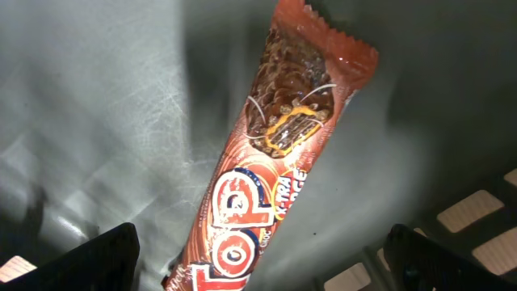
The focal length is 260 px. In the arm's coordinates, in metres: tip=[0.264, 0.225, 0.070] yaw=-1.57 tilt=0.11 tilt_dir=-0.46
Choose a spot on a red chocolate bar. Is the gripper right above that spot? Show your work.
Red chocolate bar: pixel (318, 64)
Spot straight below the gripper: (254, 194)
Gap right in the image ≈ 0.027 m
Gap up in the image ≈ 0.058 m
Image right, in the arm's axes = (cos(yaw), sin(yaw)) = (cos(-1.57), sin(-1.57)) = (0.001, -1.000)
Image up, in the arm's axes = (-sin(yaw), cos(yaw)) = (1.000, 0.001)
Move = gap right × image right + gap up × image up = 0.027 × (0.001, -1.000) + 0.058 × (1.000, 0.001) = (0.058, -0.027) m
Goal = tip + move = (0.264, 0.225) + (0.058, -0.027) = (0.322, 0.198) m
Distance to move = √(0.058² + (-0.027)²) = 0.064 m
Lined up (within 0.02 m)? 0.064 ≥ 0.02, so no
